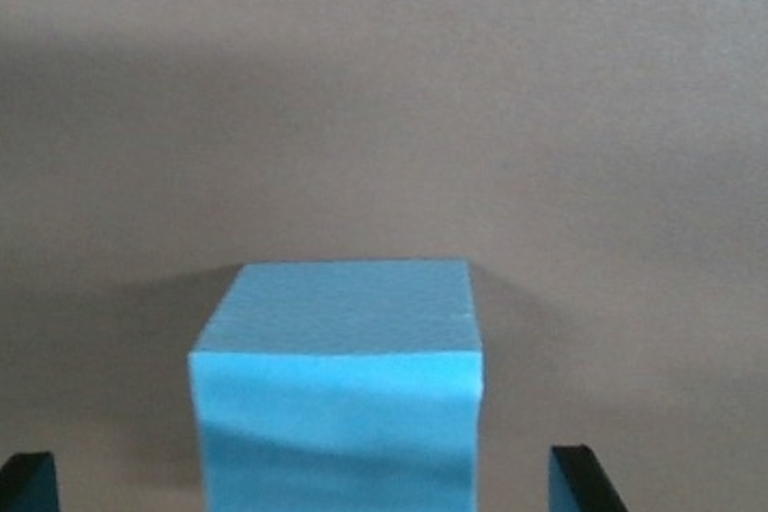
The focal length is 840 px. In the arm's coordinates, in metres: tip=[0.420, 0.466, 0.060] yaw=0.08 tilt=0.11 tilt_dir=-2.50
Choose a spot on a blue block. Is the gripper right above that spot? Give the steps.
Blue block: at (338, 371)
Going straight down, the gripper lands at: (305, 467)
Error right in the picture ≈ 0.008 m
Error up in the picture ≈ 0.021 m
Picture right, in the arm's axes = (cos(yaw), sin(yaw)) = (cos(0.08), sin(0.08)) = (0.997, 0.080)
Picture up, in the arm's axes = (-sin(yaw), cos(yaw)) = (-0.080, 0.997)
Move = error right × picture right + error up × picture up = 0.008 × (0.997, 0.080) + 0.021 × (-0.080, 0.997) = (0.006, 0.022) m
Goal = tip + move = (0.420, 0.466) + (0.006, 0.022) = (0.426, 0.488) m
Distance to move = √(0.006² + 0.022²) = 0.023 m
Lined up (within 0.02 m)? 0.023 ≥ 0.02, so no
